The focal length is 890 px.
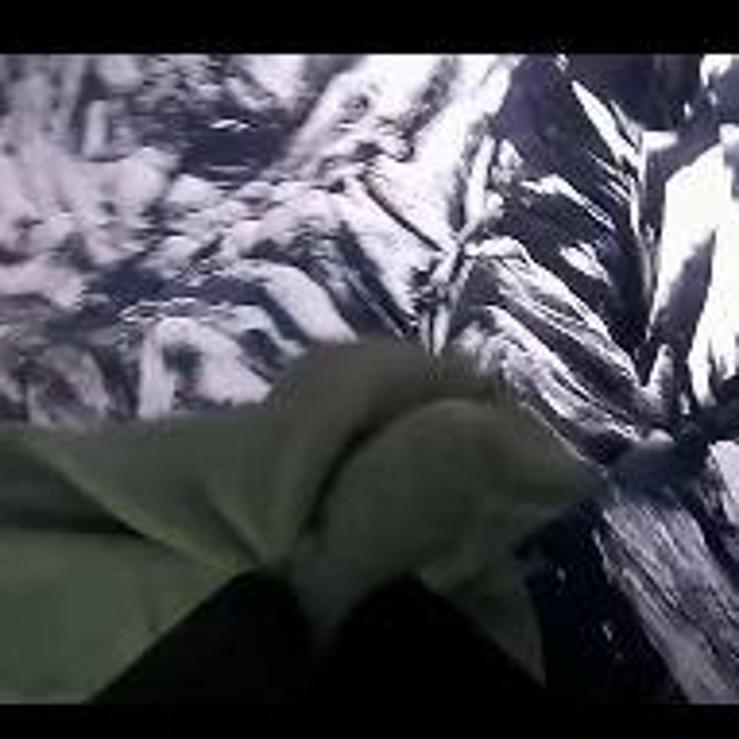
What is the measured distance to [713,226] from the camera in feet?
0.950

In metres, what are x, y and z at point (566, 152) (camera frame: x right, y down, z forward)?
(0.066, -0.073, 0.311)

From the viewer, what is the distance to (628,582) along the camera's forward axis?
0.310 metres

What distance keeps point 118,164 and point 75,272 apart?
61 millimetres

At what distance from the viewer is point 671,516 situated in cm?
30.1

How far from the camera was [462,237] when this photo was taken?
0.332 m

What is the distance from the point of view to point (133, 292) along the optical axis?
0.421 m

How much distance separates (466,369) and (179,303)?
14.6cm

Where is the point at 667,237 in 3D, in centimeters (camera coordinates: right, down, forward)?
(9.5, -4.2, 29.6)

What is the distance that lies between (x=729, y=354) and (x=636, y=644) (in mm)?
204

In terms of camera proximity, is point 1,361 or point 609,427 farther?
point 1,361

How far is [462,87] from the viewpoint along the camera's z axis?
0.329 m

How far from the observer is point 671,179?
0.295m

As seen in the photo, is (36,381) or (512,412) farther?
(36,381)

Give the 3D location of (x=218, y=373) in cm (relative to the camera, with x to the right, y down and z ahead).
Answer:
(-6.8, 0.2, 40.0)

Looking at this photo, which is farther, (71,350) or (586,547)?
(71,350)

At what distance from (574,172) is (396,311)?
0.270 ft

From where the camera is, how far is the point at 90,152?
1.396 ft

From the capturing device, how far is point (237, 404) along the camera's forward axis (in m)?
0.395

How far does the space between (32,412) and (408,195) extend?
0.827 feet

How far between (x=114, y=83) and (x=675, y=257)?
26.4cm
